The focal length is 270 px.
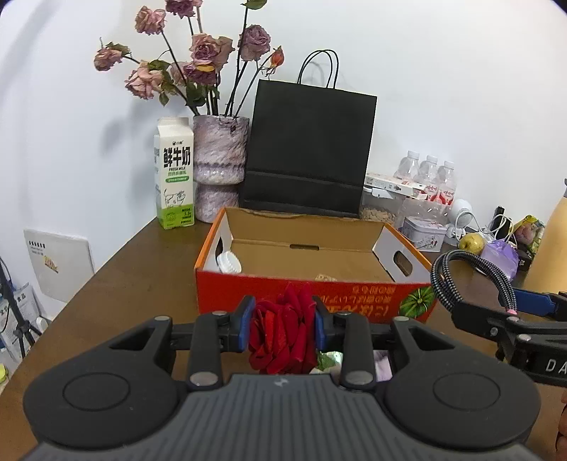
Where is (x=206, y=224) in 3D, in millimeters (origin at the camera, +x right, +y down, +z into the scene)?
(-170, -27, 574)

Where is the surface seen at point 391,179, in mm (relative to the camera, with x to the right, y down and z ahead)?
(261, -137, 584)

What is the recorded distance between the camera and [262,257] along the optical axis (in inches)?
18.40

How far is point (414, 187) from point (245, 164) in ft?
1.221

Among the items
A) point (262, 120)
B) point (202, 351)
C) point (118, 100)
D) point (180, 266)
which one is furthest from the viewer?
point (118, 100)

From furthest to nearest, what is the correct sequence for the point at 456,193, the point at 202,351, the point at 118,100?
the point at 456,193
the point at 118,100
the point at 202,351

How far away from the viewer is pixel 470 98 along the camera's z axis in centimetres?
54.1

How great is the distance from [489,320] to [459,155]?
0.683m

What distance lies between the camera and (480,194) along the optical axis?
65.6 centimetres

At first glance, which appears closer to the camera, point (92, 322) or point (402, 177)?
point (92, 322)

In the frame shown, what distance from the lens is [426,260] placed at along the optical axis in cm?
36.3

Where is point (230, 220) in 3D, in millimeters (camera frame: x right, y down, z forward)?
(-96, -30, 490)

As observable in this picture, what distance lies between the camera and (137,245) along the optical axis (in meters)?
0.448

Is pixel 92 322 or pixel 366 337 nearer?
pixel 366 337

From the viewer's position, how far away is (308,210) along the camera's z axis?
0.573m

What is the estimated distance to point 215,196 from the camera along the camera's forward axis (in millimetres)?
562

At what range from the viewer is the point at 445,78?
526 mm

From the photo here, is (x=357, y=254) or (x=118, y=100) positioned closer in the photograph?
(x=357, y=254)

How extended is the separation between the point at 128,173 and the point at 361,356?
76.9cm

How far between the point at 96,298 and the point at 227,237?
0.246m

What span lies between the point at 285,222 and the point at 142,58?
0.591m

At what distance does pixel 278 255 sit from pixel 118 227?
0.557m

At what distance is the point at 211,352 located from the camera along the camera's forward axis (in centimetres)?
7.2
